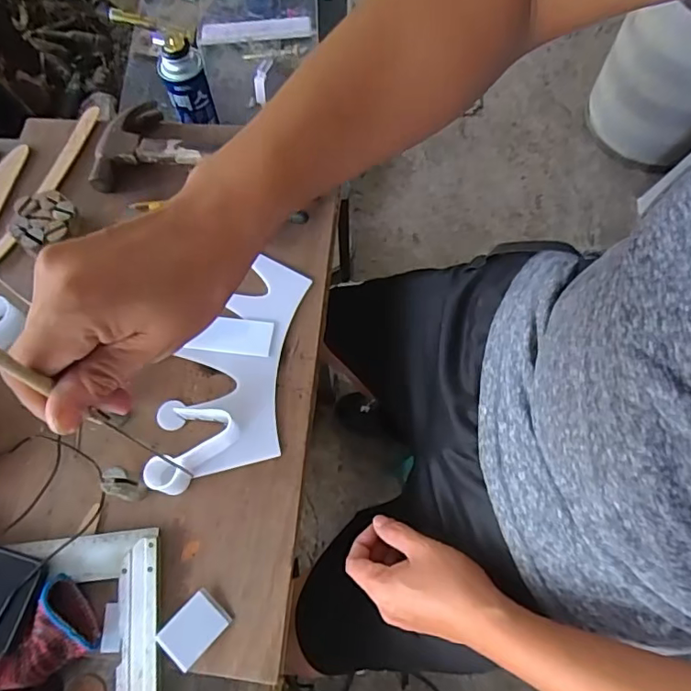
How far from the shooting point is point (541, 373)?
393 mm

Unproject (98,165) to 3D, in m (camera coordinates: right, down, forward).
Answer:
(-0.288, -0.209, 0.610)

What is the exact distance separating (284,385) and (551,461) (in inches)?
10.42

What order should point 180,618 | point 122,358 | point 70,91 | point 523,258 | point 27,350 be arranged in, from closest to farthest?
point 27,350 → point 122,358 → point 180,618 → point 523,258 → point 70,91

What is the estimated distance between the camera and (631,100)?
4.724ft

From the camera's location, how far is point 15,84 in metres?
1.439

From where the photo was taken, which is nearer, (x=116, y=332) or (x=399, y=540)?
(x=116, y=332)

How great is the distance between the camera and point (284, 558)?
0.475 meters

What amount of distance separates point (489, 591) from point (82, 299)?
0.360 metres

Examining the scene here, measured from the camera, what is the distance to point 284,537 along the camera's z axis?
0.482 m

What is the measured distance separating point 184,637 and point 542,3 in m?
0.521

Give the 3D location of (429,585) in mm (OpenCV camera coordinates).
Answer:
(66, 189, 419)

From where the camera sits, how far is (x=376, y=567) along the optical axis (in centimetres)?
45.8

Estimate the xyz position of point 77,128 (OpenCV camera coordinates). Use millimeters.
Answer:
(-334, -269, 651)

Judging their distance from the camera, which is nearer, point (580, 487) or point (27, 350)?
point (27, 350)

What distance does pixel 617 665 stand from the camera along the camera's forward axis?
359 mm

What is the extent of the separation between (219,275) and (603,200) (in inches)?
58.61

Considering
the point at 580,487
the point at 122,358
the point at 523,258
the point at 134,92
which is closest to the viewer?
the point at 122,358

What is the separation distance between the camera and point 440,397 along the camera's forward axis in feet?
1.659

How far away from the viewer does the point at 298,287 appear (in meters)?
0.578

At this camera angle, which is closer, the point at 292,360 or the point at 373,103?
the point at 373,103

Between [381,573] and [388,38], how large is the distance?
1.291ft

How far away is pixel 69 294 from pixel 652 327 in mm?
299
